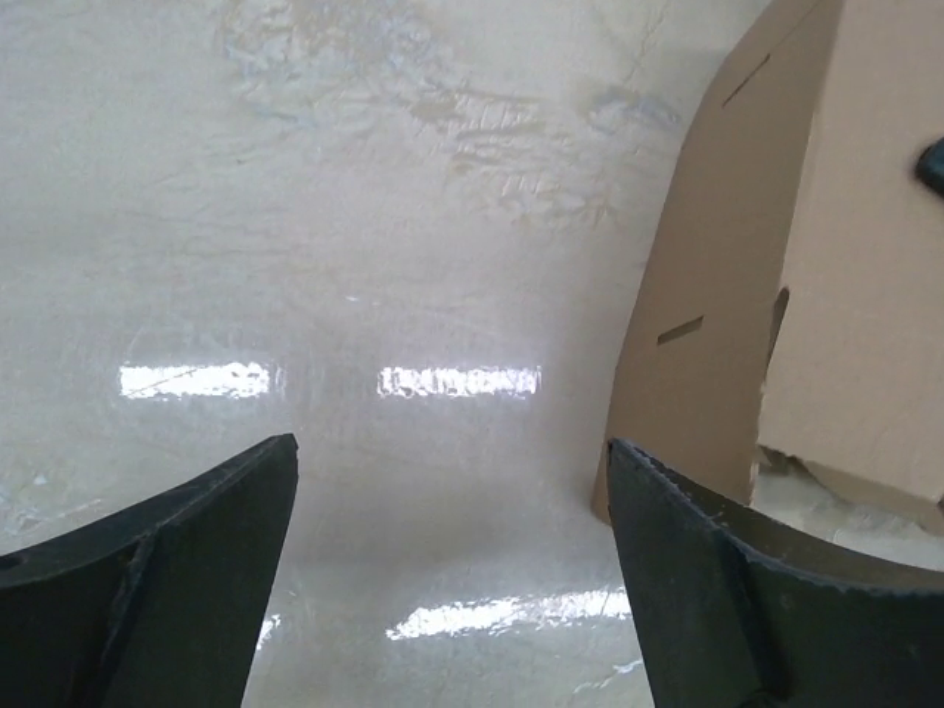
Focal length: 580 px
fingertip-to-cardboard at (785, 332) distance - 93 mm
